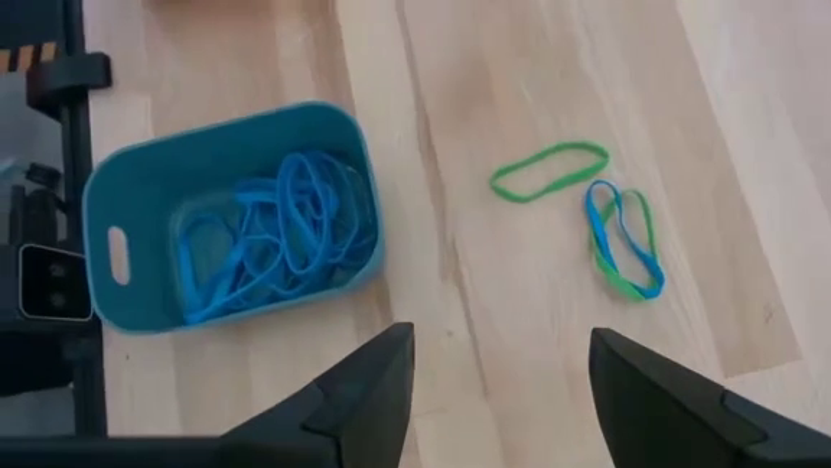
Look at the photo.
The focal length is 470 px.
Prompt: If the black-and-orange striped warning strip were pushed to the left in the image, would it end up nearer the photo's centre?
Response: No

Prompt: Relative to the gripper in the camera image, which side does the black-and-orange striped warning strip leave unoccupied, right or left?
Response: Right

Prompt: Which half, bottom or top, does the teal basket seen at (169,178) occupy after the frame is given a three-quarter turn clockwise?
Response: Bottom

